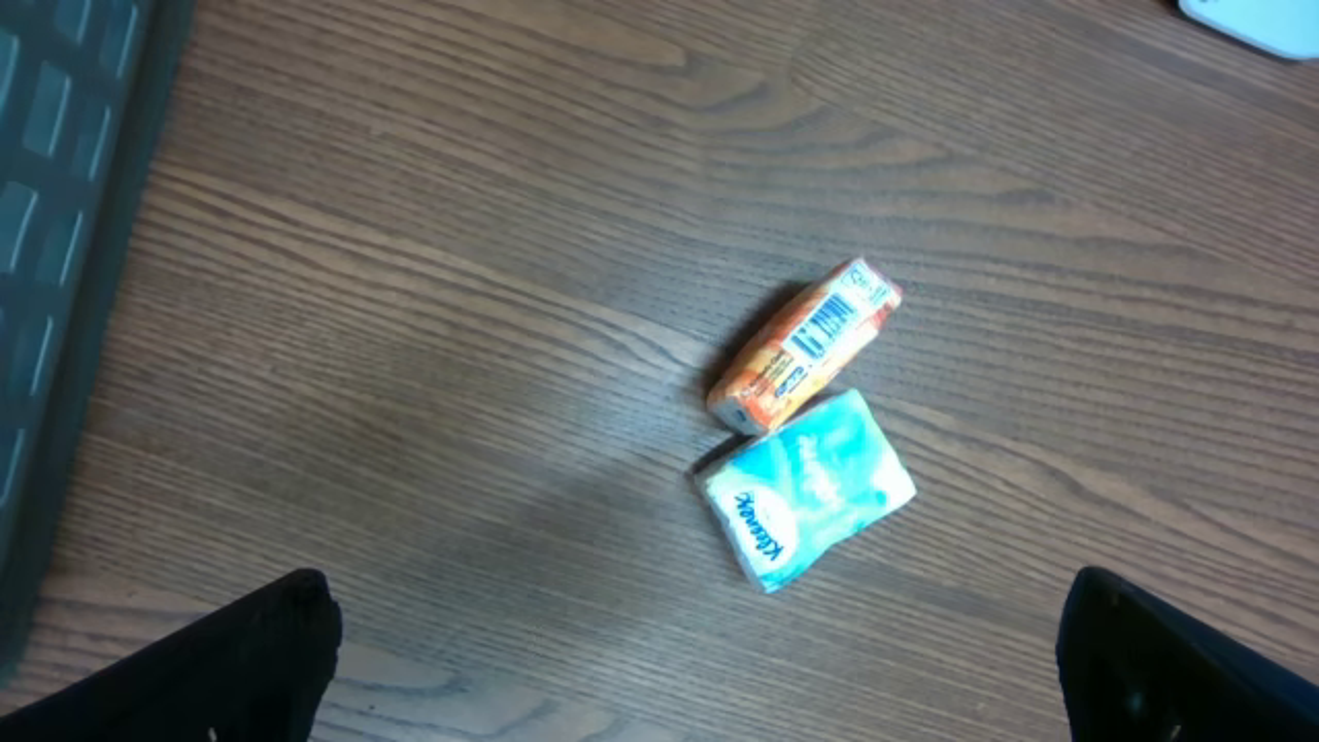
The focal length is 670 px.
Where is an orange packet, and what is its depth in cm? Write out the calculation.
Position in the image: (821, 328)
Endpoints: (774, 318), (832, 377)
Size in pixels = √((832 - 774)² + (377 - 318)²) = 83 px
Actual size ≈ 3.1 cm
Distance from the camera = focal length · actual size / size in pixels = 670 · 3.1 / 83 = 25.0 cm
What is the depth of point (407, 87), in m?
0.28
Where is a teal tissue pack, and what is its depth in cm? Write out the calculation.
Position in the image: (813, 481)
Endpoints: (727, 537), (887, 442)
Size in pixels = √((887 - 727)² + (537 - 442)²) = 186 px
Actual size ≈ 7.5 cm
Distance from the camera = focal length · actual size / size in pixels = 670 · 7.5 / 186 = 27.0 cm
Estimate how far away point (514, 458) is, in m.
0.28
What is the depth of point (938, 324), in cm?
30.7
